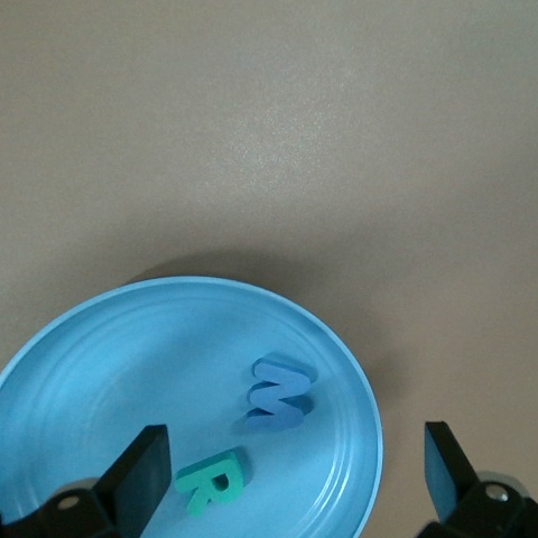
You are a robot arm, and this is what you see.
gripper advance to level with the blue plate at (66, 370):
2 in
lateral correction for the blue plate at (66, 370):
left
